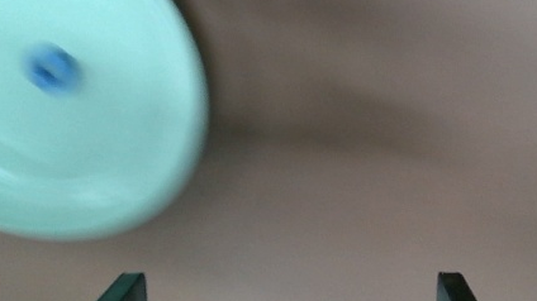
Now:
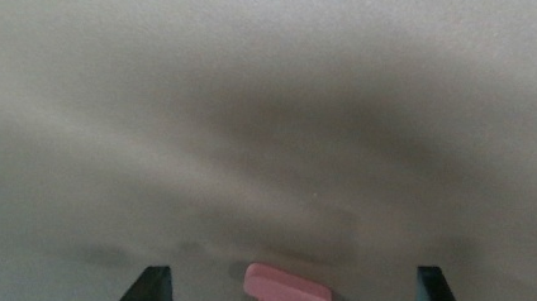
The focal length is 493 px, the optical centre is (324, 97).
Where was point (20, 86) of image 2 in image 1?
[530, 181]
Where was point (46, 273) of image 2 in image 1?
[520, 266]
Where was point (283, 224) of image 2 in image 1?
out of view
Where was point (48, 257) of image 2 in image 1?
[524, 259]
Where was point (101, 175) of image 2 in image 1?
out of view
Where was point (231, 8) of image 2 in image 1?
out of view
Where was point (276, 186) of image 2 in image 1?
out of view
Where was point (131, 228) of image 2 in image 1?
out of view
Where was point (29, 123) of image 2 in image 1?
[530, 197]
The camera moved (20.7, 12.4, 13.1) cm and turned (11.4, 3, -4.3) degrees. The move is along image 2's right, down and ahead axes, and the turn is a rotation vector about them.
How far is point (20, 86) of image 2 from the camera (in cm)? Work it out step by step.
In image 1: (530, 181)
Lens distortion: small
Without the rotation = (530, 181) rotated by (-11.4, -3, 4.3) degrees = (500, 299)
Parallax in x = 500 - 20 = 480 px
Pixels from centre = 500 - 324 = 176 px
Depth = (focal length * move right - pixels from centre * move ahead) / parallax = (493 * 20.7 - 176 * 13.1) / 480 = (10205.1 - 2305.6) / 480 = 7899.5 / 480 = 16.5 cm
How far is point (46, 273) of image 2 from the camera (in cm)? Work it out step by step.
In image 1: (520, 266)
Lens distortion: small
Without the rotation = (520, 266) rotated by (-11.4, -3, 4.3) degrees = (490, 396)
Parallax in x = 490 - 46 = 444 px
Pixels from centre = 490 - 324 = 166 px
Depth = (focal length * move right - pixels from centre * move ahead) / parallax = (493 * 20.7 - 166 * 13.1) / 444 = (10205.1 - 2174.6) / 444 = 8030.5 / 444 = 18.1 cm
